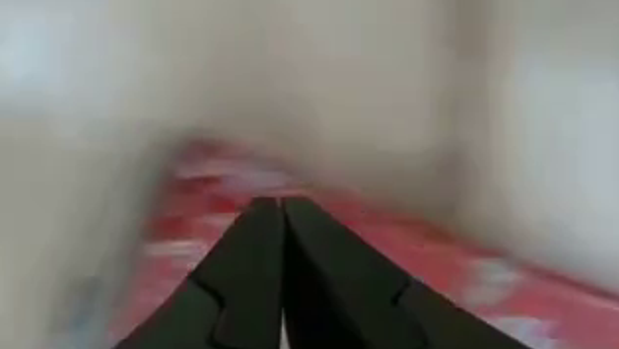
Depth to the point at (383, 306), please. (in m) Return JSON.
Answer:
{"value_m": 0.071}
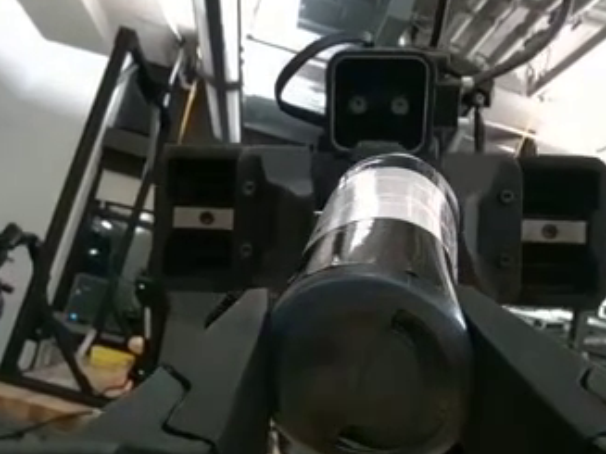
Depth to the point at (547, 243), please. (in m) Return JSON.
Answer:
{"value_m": 0.238}
